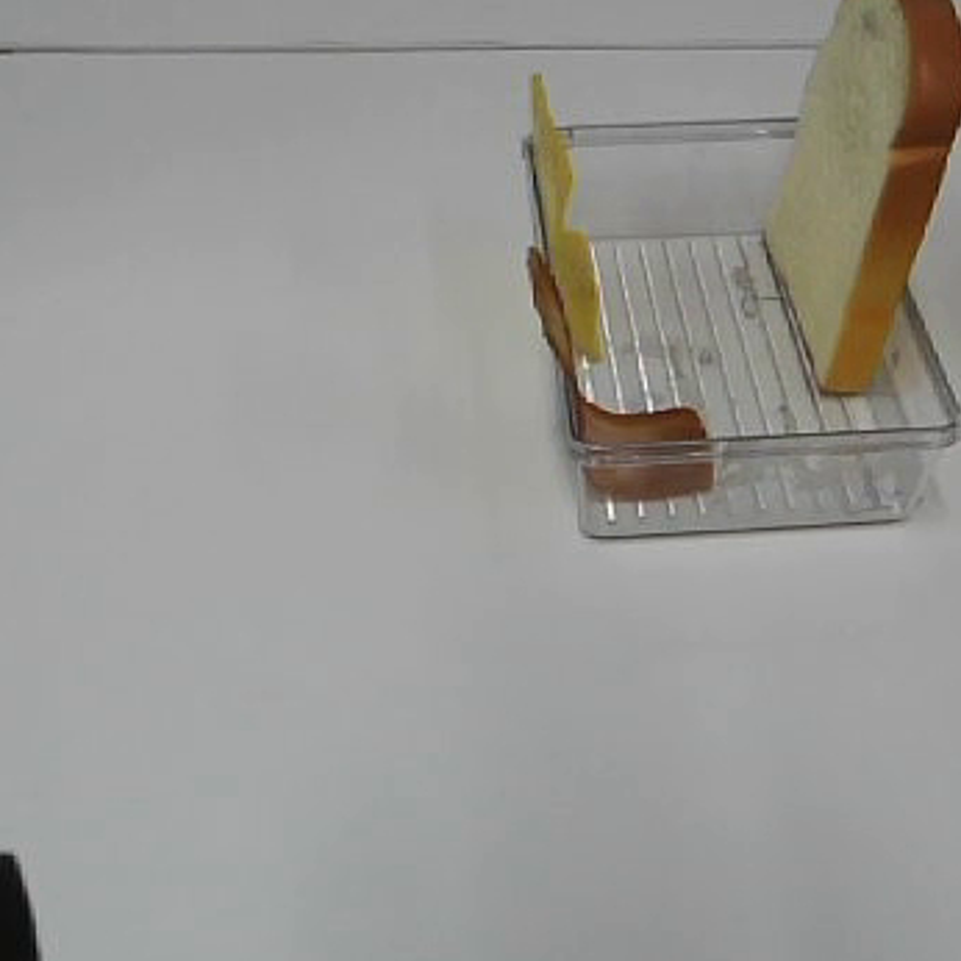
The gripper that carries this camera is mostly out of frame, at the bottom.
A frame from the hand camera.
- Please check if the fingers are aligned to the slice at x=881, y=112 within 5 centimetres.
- No.
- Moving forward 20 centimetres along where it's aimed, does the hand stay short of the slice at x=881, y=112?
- Yes.
